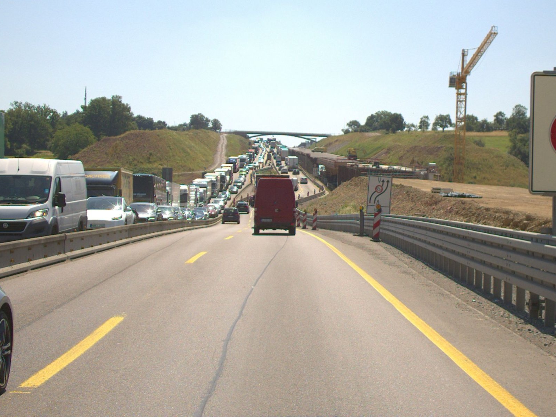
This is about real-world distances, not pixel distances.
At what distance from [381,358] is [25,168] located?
20582 mm

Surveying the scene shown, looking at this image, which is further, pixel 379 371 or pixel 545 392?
pixel 379 371

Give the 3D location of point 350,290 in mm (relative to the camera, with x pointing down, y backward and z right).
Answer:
(1347, -19613, 1196)

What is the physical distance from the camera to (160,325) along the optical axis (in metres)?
13.9

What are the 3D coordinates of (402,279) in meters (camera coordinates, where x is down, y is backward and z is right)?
(1.34, -22.51, 2.35)

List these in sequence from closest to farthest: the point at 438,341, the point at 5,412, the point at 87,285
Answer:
1. the point at 5,412
2. the point at 438,341
3. the point at 87,285

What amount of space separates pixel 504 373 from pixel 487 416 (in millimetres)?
2183

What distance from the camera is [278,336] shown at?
12.8m

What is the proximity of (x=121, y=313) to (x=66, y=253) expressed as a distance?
36.2ft

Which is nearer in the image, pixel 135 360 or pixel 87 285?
pixel 135 360

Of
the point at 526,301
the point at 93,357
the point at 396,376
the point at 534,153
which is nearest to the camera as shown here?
the point at 396,376

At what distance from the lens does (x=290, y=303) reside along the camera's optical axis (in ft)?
55.2

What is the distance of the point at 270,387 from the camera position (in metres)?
9.48

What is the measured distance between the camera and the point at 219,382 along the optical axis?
9679mm

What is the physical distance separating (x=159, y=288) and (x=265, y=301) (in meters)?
2.84

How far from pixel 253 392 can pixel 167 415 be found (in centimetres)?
114

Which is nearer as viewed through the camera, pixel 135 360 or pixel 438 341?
pixel 135 360

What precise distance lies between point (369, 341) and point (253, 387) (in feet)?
11.3

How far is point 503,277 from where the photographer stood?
18.2m

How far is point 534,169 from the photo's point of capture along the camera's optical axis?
51.4ft

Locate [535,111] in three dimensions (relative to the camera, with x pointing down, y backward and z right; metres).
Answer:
(-1.27, -15.76, 3.42)

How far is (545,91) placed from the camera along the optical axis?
15637mm

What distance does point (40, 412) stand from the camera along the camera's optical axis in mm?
8332
